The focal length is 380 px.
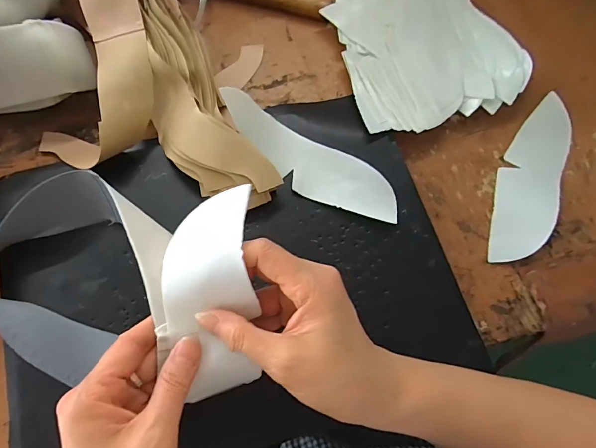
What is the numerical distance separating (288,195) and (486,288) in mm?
216

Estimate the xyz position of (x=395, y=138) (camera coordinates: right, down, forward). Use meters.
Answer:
(0.102, -0.091, 0.418)

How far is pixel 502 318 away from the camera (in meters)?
0.387

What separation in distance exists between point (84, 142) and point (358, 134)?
303 mm

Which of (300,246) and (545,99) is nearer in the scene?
(300,246)

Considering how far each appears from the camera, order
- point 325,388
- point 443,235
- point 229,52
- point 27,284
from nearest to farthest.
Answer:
point 325,388 < point 27,284 < point 443,235 < point 229,52

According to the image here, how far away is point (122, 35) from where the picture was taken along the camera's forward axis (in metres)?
0.369

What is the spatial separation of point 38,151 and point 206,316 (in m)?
0.312

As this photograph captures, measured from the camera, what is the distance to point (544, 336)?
0.389 meters

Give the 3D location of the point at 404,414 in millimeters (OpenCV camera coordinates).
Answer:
(61, 112, 231)

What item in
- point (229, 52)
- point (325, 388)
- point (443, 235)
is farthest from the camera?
point (229, 52)

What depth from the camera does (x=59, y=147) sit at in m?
0.393

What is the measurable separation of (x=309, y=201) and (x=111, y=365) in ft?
0.772

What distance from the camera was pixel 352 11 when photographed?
471 millimetres

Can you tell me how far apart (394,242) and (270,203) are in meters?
0.127

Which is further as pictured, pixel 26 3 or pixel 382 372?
pixel 26 3

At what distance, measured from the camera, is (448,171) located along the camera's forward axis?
43.5cm

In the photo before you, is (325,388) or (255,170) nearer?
(325,388)

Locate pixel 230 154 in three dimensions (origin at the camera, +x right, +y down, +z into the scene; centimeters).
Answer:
(-6.6, -6.5, 35.5)

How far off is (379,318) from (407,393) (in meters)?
0.118

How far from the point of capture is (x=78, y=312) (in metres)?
0.327

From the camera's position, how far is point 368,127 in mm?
411

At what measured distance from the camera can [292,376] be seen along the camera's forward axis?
217 millimetres
